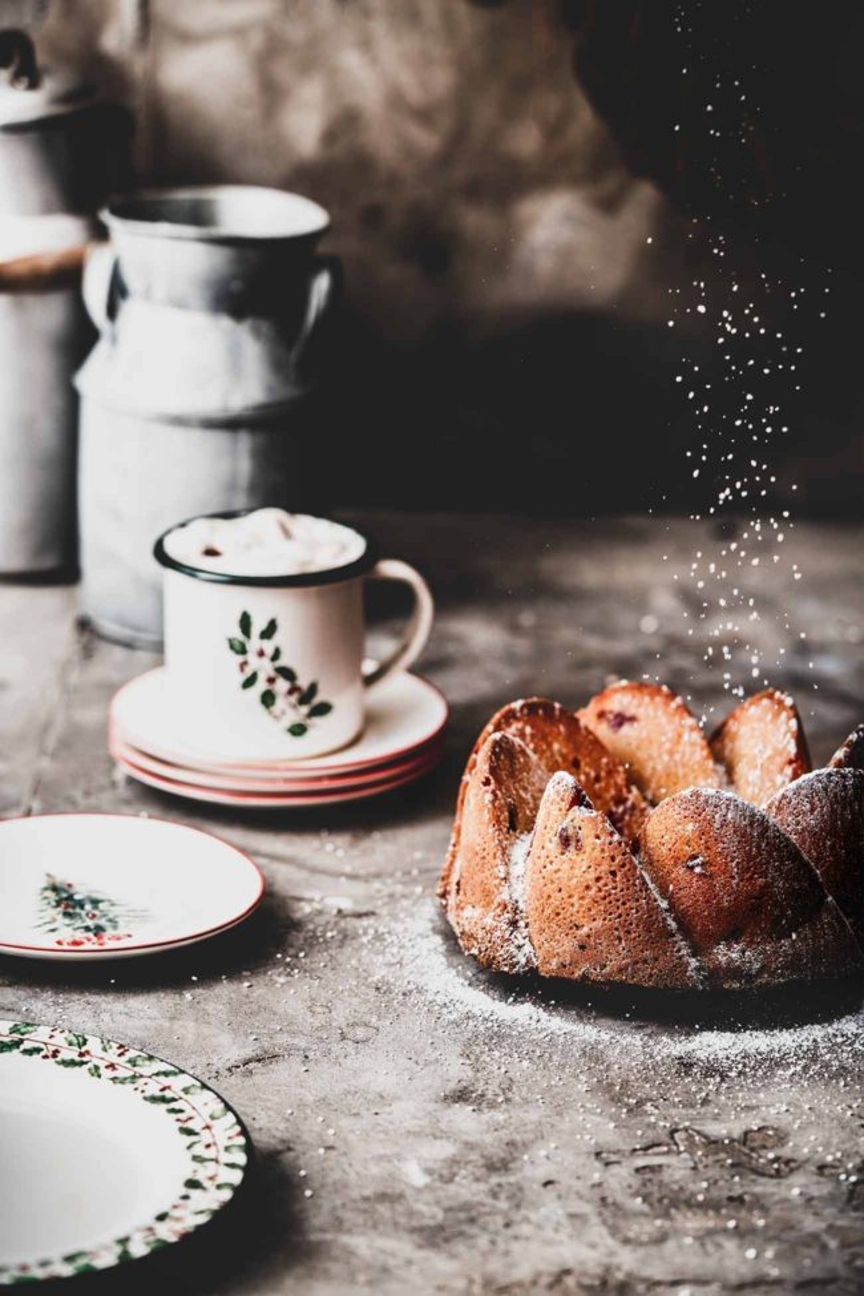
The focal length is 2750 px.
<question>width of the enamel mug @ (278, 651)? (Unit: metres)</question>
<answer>0.122 metres</answer>
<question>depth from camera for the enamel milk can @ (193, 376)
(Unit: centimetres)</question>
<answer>146.0 centimetres</answer>
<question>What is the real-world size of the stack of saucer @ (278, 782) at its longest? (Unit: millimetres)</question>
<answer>153 millimetres</answer>
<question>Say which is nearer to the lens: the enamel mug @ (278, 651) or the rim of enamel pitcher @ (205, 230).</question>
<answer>the enamel mug</answer>
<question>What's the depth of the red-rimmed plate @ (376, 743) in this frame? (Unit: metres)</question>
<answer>1.296 metres</answer>
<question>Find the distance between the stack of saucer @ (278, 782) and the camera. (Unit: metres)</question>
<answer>1.262 metres</answer>
